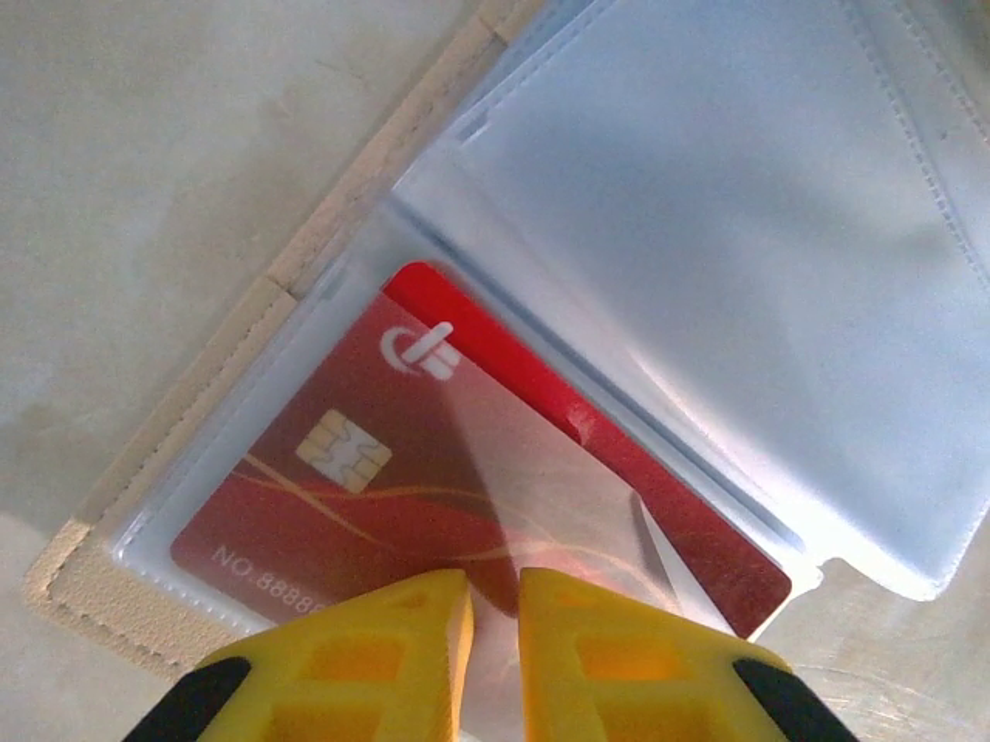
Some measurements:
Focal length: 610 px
[request] Which way should the camera turn, left or right, for the tan-beige folding card holder seen at (248, 317) to still be visible after whatever is at the centre of the current view has left the frame?
[reply] left
[request] To drag the tan-beige folding card holder seen at (248, 317) away from the centre of the photo, which way should it be pulled, right or left?
[reply] left
